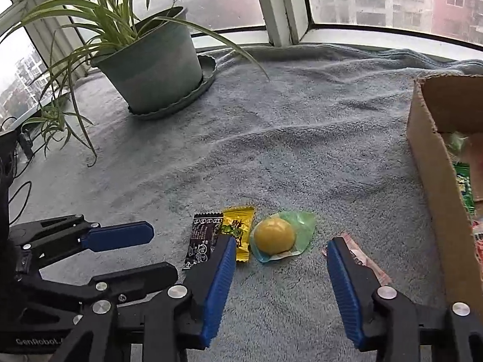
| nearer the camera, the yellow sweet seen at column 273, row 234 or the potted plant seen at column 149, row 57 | The yellow sweet. |
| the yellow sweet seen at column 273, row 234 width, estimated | 3 cm. |
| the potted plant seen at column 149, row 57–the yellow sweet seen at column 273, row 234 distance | 24 cm. |
